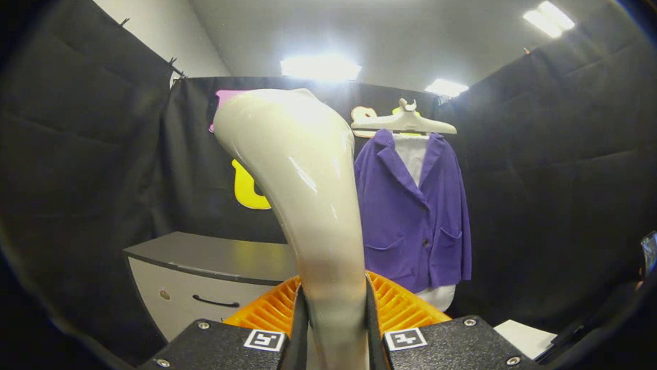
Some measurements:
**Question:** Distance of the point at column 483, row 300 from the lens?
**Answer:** 815 millimeters.

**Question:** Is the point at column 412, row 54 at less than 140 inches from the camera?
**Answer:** Yes.

